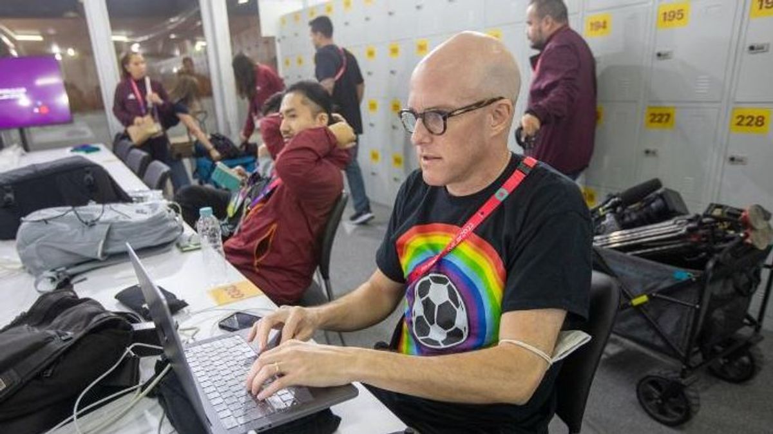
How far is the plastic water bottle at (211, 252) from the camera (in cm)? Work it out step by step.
Edges: (204, 207), (219, 285)
Actual size ≈ 29.5 cm
Size in the image = √((219 − 204)² + (285 − 207)²) = 79 px
Focal length ≈ 490 px
Depth = focal length × actual size ÷ size in the image = 490 × 29.5 ÷ 79 = 183.0 cm
